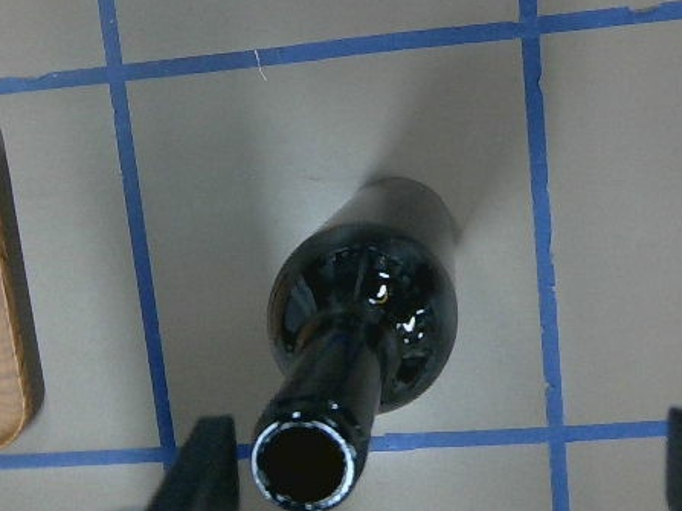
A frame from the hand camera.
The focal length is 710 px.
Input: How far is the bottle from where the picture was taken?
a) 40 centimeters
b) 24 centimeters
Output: b
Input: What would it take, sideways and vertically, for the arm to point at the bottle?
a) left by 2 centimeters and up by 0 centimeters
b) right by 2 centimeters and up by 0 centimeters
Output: a
